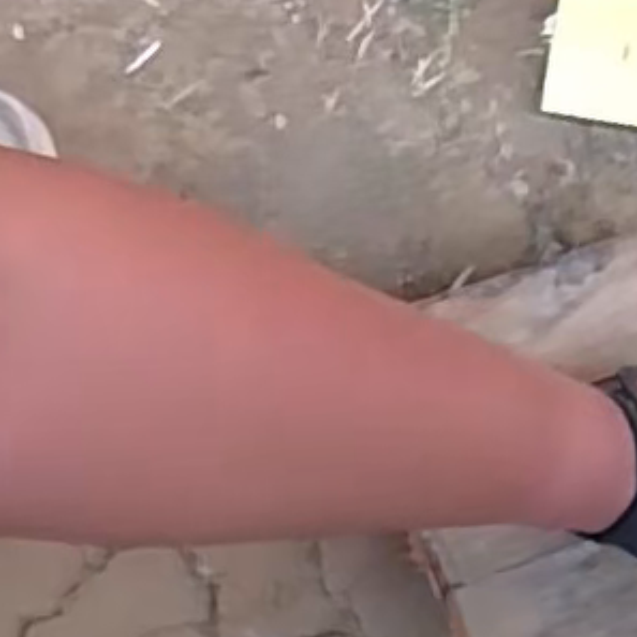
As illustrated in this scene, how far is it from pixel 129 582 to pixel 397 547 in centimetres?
12.8

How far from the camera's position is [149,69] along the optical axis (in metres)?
0.701

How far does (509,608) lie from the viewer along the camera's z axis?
502 mm

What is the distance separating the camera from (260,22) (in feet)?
2.345

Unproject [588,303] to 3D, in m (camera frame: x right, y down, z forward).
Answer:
(0.118, -0.007, 0.552)

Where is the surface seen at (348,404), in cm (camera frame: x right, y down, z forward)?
(0.9, 2.5, 36.8)

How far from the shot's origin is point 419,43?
69.5 cm

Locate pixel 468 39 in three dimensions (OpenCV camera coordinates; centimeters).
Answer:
(8.1, -15.0, 68.9)

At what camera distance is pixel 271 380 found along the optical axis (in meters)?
0.351

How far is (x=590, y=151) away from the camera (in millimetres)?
659

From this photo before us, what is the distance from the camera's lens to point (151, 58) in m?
0.703

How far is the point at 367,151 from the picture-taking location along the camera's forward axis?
67.9cm

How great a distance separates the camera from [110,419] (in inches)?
12.88

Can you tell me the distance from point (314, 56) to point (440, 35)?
0.070 metres

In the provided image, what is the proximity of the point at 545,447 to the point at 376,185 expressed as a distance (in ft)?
0.951

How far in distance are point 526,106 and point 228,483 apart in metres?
0.376
